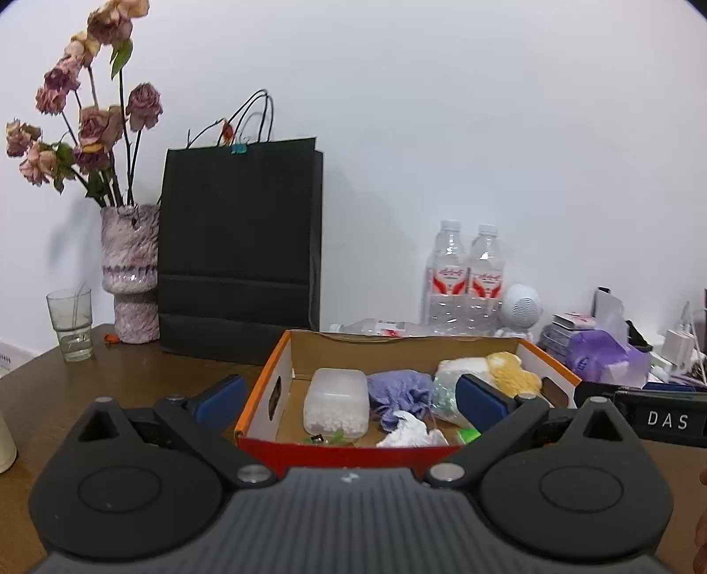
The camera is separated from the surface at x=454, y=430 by 32.2 cm.
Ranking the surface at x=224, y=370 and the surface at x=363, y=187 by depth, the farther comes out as the surface at x=363, y=187.
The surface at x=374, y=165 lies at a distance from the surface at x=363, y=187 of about 4.2 cm.
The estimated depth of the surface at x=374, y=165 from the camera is 52.2 cm.
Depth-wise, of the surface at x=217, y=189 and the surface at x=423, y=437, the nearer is the surface at x=423, y=437.
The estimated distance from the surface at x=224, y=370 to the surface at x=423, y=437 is 30.3 cm.
